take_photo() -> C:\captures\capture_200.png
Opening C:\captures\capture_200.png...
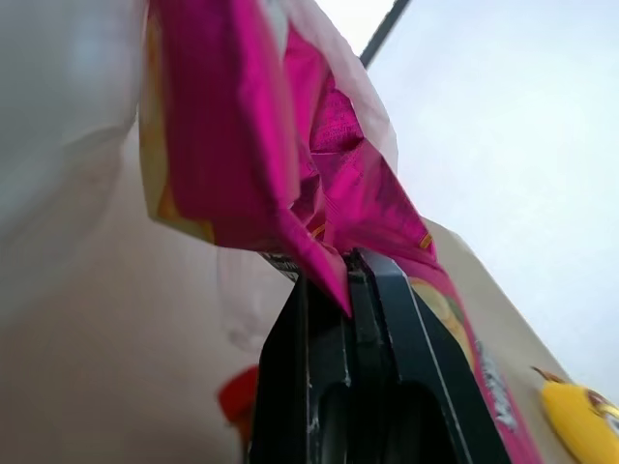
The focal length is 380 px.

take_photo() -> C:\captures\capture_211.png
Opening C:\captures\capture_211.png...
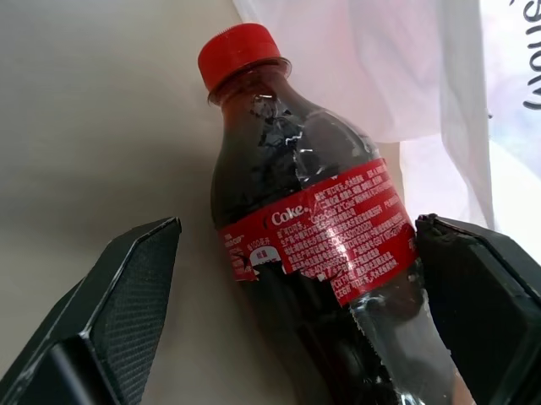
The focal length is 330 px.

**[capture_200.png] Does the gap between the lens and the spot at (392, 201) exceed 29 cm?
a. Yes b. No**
b. No

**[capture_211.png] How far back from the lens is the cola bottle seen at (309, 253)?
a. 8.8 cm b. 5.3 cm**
a. 8.8 cm

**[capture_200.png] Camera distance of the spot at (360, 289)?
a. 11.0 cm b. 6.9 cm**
b. 6.9 cm

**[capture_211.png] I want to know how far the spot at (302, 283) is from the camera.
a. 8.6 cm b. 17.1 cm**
a. 8.6 cm

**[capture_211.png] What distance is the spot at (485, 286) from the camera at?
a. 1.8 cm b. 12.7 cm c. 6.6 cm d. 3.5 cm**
c. 6.6 cm

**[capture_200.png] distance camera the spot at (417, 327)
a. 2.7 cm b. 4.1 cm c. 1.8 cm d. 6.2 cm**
d. 6.2 cm

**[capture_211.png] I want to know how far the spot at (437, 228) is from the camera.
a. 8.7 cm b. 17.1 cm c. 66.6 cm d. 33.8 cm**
a. 8.7 cm

